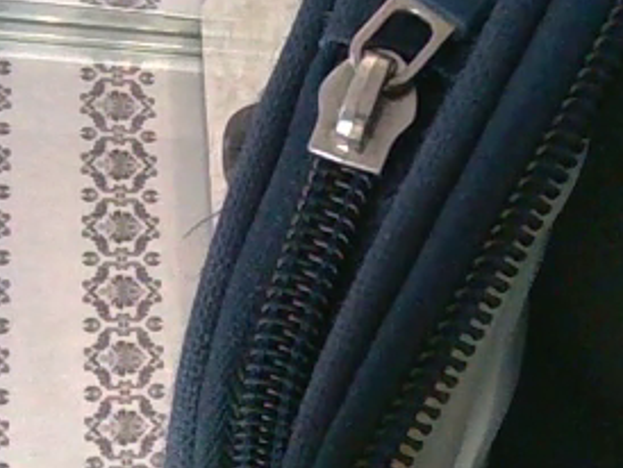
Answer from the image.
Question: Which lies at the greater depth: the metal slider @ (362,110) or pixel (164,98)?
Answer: Pixel (164,98).

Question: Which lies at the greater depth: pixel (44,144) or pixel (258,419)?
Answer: Pixel (44,144).

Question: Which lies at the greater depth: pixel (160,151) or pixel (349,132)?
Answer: Pixel (160,151).

